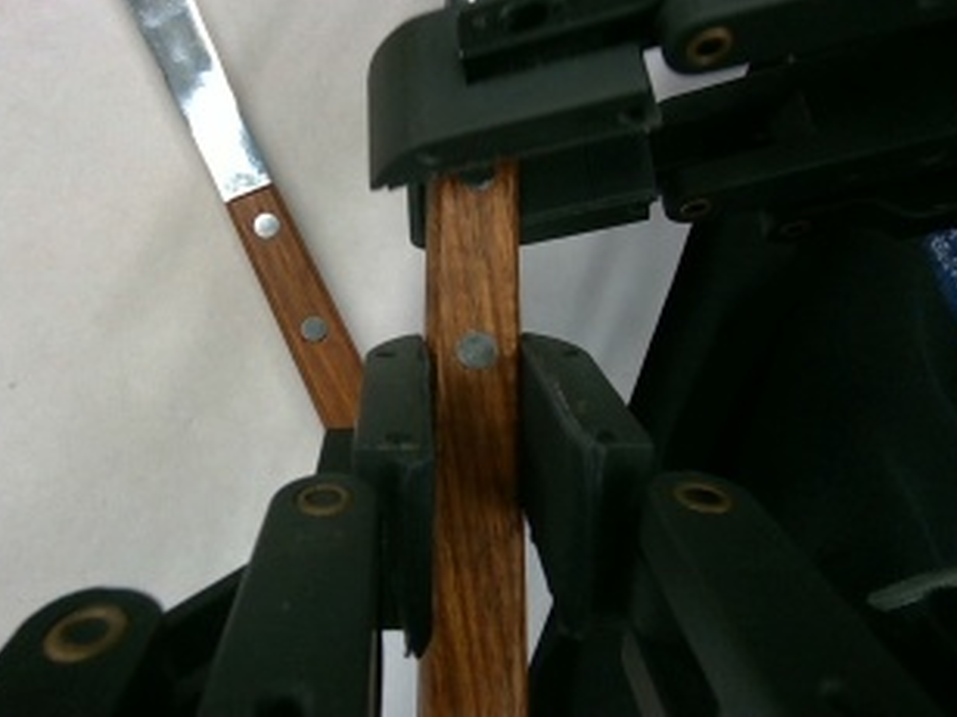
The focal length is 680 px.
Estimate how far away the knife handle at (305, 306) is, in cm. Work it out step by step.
Real span ≈ 1.2 cm
Endpoints: (279, 319), (327, 297)
Span in the image = sqrt((327 - 279)^2 + (319 - 297)^2) = 53 px
Depth = focal length * real span / span in the image = 680 * 1.2 / 53 = 15.4 cm
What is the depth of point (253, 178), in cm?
16.6
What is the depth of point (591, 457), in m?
0.068
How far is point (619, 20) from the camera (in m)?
0.071
